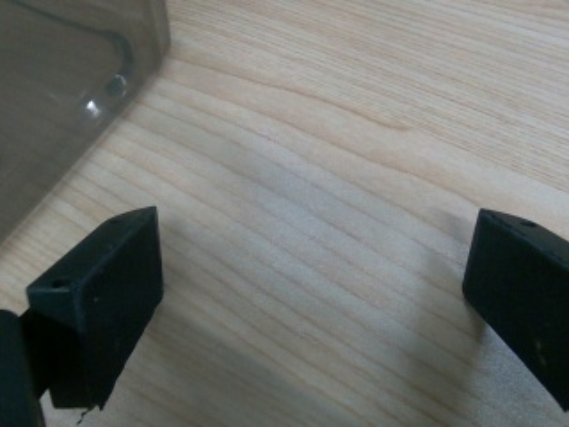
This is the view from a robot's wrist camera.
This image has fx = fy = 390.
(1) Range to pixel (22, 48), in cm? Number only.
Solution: 14.2
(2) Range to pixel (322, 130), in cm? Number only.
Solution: 12.6
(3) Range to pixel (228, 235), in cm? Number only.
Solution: 10.8
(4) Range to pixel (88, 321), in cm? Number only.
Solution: 6.0
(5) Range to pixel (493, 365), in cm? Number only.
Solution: 9.4
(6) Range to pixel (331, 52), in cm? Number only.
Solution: 14.3
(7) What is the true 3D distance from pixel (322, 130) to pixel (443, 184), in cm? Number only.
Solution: 4.1
